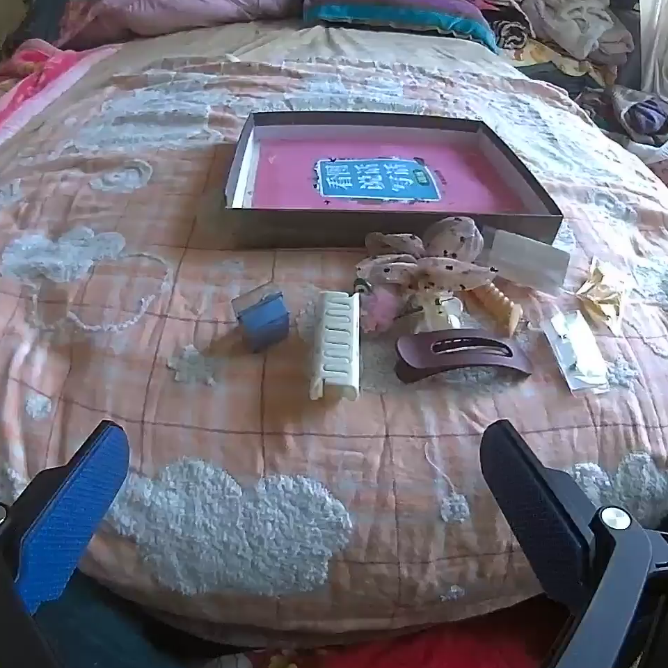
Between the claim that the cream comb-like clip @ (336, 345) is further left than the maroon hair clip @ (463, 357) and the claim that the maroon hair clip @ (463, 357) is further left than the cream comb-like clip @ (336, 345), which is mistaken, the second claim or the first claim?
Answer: The second claim.
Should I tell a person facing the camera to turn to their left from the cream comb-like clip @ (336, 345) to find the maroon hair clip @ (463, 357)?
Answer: Yes.
